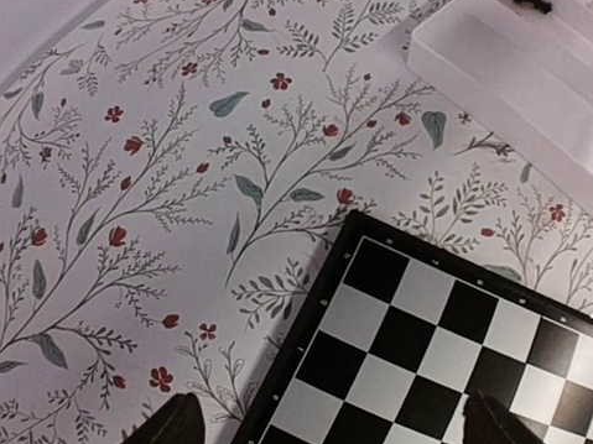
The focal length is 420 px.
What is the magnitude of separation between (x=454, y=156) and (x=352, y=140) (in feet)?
0.25

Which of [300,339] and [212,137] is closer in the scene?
[300,339]

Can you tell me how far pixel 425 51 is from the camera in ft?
0.94

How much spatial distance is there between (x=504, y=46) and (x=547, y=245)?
0.602 feet

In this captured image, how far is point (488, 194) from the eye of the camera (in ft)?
0.91

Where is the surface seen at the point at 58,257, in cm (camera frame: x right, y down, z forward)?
(-18.0, 2.8, 28.5)

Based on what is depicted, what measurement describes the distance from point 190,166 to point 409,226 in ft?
0.53

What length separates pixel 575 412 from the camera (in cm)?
20.8

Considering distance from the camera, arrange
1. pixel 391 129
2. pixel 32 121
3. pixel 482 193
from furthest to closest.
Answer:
pixel 32 121, pixel 391 129, pixel 482 193

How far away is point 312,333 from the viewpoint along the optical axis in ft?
0.79

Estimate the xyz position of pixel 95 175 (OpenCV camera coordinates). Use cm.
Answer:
(-15.8, -3.5, 30.5)

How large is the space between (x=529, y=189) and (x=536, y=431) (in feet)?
0.56

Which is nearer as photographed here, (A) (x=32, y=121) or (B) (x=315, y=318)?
(B) (x=315, y=318)

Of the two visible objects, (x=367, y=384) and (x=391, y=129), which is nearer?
(x=367, y=384)

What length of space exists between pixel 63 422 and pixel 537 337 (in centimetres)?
32.3

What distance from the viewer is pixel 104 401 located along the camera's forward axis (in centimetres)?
25.0

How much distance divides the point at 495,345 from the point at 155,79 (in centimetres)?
32.7

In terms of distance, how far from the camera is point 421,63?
0.984 feet

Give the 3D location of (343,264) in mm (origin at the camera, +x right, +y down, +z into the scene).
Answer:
(28, 25, 253)

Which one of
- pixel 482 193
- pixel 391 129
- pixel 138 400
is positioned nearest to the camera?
pixel 138 400

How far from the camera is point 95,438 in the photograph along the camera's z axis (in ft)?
0.79

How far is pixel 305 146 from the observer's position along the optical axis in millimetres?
300

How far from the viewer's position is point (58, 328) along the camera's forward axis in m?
0.27
